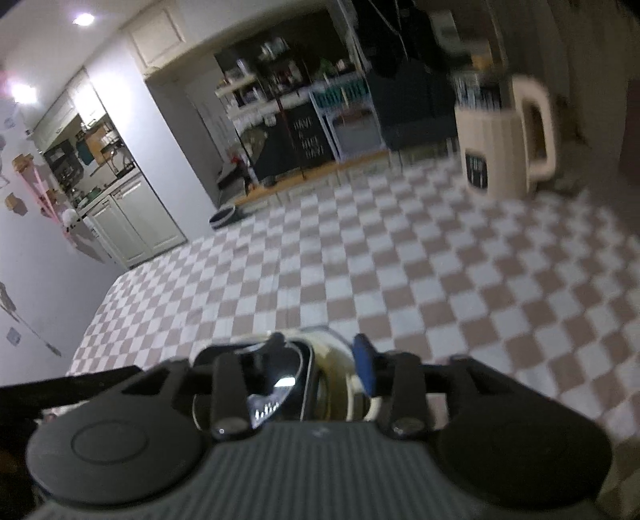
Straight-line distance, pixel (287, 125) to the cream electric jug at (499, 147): 71.8 inches.
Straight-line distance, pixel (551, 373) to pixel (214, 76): 103.8 inches.
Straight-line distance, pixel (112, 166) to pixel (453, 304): 119.6 inches.
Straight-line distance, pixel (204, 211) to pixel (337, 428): 95.7 inches.
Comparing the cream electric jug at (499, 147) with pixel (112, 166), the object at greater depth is pixel (112, 166).
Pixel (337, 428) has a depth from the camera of 2.2 inches.
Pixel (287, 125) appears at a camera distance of 74.7 inches.
